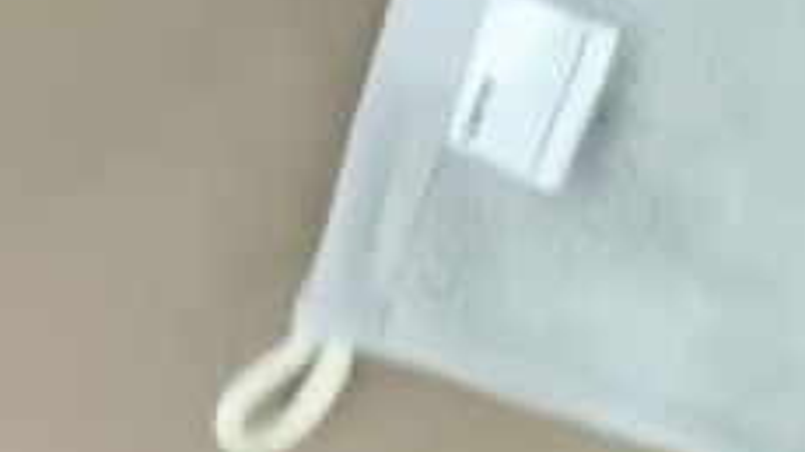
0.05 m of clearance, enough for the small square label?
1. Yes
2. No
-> 1.
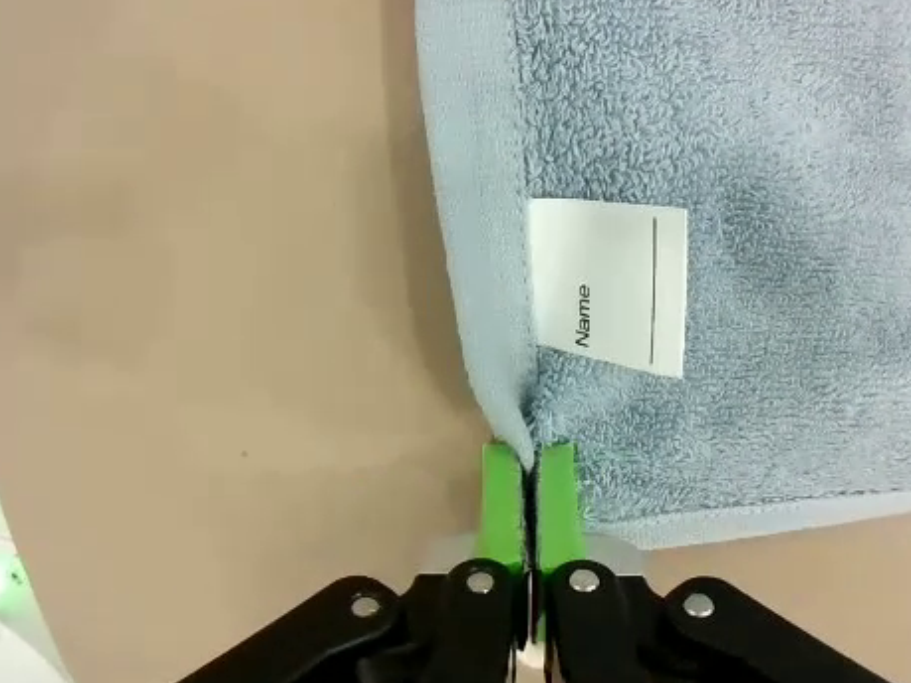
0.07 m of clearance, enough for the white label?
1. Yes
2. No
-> 1.
